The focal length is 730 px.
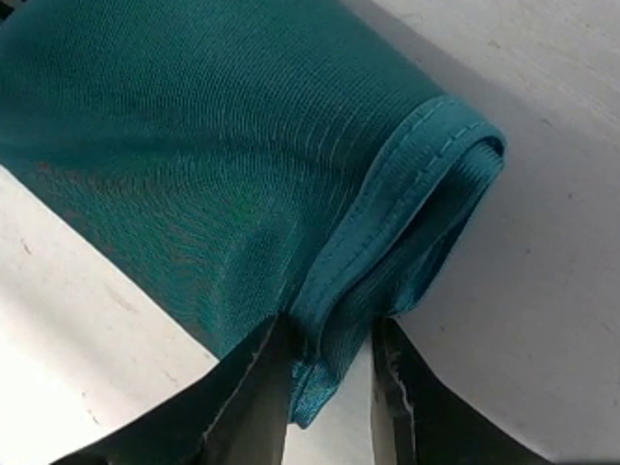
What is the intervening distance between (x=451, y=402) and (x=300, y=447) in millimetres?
92

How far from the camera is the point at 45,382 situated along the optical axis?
240 millimetres

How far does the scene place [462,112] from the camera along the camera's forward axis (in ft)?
0.341

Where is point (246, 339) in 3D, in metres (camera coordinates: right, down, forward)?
(-0.011, 0.019, 0.129)

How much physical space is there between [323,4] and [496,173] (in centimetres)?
4.0

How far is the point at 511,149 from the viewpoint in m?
0.118

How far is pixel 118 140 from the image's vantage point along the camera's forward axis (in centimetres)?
14.4

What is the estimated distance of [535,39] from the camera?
0.109 m

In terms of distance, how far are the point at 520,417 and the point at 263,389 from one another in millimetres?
54

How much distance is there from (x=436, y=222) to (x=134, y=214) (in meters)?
0.069

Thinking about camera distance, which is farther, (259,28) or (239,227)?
(239,227)

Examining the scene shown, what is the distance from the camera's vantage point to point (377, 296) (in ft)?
0.431

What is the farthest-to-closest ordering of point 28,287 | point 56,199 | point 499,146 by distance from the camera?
point 28,287, point 56,199, point 499,146

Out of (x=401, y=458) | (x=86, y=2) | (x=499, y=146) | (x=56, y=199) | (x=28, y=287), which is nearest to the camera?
(x=401, y=458)

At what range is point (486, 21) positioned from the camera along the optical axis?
0.370ft

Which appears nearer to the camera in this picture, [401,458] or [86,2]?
[401,458]

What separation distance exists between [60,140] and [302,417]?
77 mm

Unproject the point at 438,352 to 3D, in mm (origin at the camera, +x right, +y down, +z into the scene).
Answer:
(26, 24, 143)

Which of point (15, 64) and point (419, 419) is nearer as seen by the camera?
point (419, 419)

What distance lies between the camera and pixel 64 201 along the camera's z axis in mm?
168

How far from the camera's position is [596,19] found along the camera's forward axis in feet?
0.339

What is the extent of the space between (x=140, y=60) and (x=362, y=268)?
5.3 centimetres

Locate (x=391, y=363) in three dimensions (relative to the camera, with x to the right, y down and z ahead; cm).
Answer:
(1.3, 2.1, 11.5)
